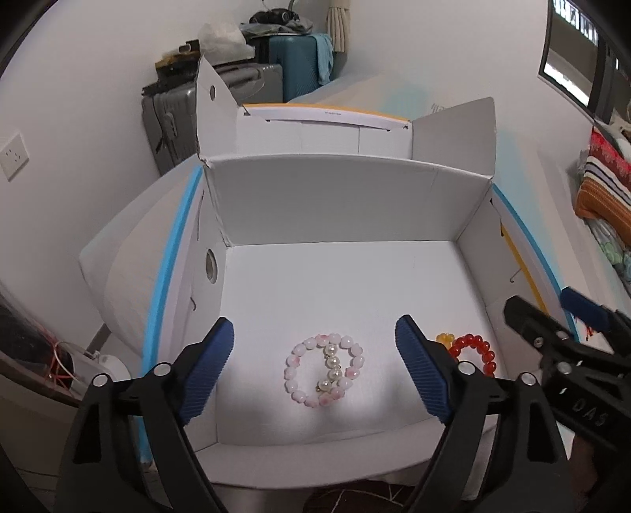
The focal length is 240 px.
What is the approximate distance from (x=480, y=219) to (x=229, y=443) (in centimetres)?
37.6

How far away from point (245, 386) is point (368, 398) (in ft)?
0.372

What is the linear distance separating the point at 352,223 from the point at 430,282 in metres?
0.121

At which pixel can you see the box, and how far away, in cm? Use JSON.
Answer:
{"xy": [335, 205], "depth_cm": 25.2}

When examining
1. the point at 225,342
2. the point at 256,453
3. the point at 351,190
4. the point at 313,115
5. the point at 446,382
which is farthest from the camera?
the point at 313,115

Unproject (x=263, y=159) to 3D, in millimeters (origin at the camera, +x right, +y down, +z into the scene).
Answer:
(-44, -88, 198)

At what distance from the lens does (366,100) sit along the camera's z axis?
28.66 inches

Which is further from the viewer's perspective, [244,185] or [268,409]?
[244,185]

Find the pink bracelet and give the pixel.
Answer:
[322,369]

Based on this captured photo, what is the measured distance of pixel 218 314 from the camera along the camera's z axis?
227 mm

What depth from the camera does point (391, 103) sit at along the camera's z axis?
2.441ft

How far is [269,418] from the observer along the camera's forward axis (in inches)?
7.00

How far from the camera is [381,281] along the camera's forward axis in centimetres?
26.9

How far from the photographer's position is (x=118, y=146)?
501 millimetres

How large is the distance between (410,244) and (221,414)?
0.298 metres

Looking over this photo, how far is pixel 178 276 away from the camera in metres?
0.137

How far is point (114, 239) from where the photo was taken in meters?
0.293

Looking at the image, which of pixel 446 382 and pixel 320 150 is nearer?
pixel 446 382

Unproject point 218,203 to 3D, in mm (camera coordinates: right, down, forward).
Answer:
(-95, -56, 227)
